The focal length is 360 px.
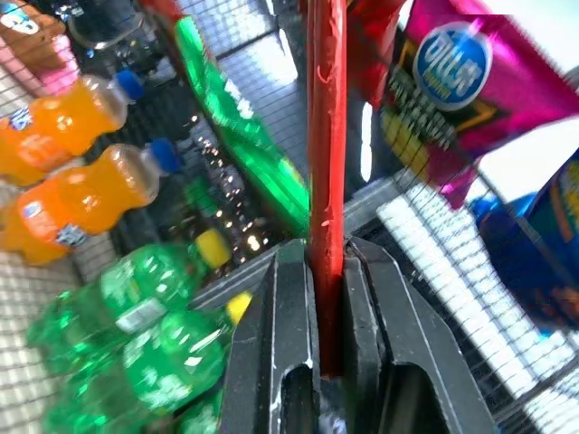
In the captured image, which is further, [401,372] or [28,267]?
[28,267]

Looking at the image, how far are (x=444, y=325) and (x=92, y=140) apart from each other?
1.223 ft

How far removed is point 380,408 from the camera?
0.203 feet

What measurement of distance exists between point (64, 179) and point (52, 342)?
0.133 metres

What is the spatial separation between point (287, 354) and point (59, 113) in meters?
0.355

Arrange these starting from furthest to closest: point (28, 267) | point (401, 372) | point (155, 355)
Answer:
point (28, 267) > point (155, 355) > point (401, 372)

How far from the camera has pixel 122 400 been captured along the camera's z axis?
0.824 feet

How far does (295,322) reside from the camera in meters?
0.065

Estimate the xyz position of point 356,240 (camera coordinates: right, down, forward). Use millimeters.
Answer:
(17, 6, 86)

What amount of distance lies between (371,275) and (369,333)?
0.013m

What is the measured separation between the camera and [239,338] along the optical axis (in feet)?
0.216

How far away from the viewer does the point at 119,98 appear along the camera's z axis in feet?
1.111

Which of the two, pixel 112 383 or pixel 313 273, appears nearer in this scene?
pixel 313 273

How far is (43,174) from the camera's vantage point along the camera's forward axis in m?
0.345

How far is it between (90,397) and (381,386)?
279mm

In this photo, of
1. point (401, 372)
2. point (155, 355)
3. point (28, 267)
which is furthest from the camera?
point (28, 267)

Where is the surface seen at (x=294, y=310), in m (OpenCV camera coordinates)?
(0.002, 0.018, 0.067)

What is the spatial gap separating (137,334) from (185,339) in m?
0.043

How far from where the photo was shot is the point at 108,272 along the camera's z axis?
0.277m

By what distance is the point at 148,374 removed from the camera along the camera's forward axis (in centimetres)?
24.5

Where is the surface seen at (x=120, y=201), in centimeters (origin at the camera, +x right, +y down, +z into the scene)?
(-14.0, -1.2, 30.6)

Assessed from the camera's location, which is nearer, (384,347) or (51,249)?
(384,347)

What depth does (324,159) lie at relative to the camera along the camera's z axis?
73 millimetres
